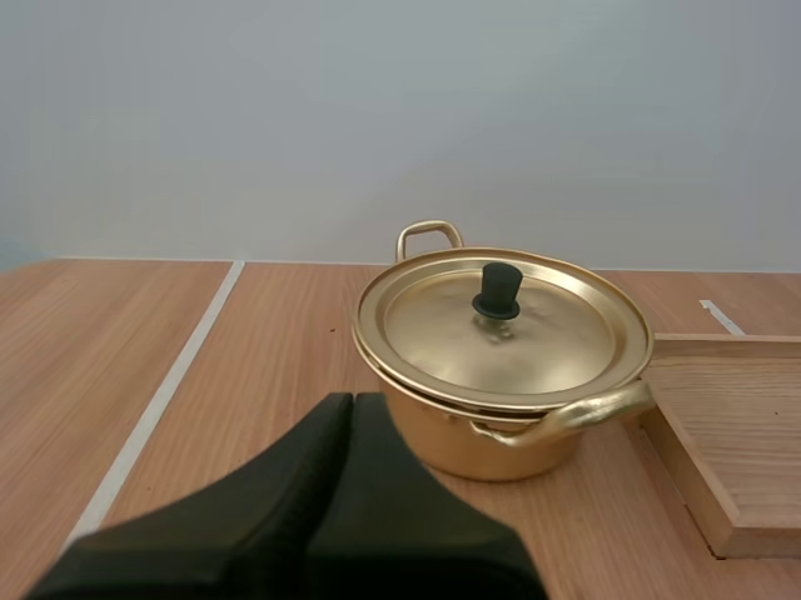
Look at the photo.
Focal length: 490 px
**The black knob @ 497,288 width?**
0.8 inches wide.

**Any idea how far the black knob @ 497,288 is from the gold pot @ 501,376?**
2.1 inches

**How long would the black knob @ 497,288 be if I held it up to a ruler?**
1.3 inches end to end.

